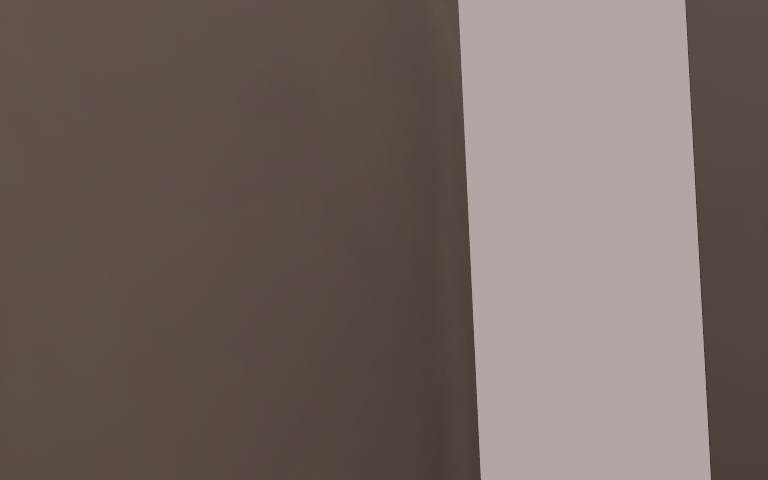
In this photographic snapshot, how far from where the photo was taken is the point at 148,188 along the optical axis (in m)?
0.607

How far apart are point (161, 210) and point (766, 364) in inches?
38.09

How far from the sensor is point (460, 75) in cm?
141.5

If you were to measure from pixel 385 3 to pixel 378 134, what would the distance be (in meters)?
0.245

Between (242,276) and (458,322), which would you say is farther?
(458,322)

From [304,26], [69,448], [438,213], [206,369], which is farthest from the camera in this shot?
[438,213]

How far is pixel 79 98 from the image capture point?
21.41 inches

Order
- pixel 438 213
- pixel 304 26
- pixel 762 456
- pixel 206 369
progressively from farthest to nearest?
1. pixel 438 213
2. pixel 762 456
3. pixel 304 26
4. pixel 206 369

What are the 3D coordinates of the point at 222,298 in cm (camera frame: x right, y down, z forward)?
(-18.1, 6.6, 69.1)

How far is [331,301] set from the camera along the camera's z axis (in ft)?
2.917

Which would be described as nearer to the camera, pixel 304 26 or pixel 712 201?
pixel 304 26

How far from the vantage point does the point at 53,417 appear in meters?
0.508

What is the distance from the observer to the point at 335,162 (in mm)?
917

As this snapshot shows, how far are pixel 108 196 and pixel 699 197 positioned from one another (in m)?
0.934

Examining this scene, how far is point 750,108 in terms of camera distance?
40.16 inches

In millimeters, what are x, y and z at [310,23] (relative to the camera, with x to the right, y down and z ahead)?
(-105, -308, 875)

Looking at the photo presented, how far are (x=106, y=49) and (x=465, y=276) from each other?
95.8 centimetres

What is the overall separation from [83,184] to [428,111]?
0.809m

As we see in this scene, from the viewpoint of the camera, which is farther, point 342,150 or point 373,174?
point 373,174

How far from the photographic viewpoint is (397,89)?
1117 millimetres

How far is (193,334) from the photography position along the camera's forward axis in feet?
2.132

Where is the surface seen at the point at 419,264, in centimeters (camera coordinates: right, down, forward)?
(6.7, 4.6, 116.5)

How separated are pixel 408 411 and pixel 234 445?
0.456 metres
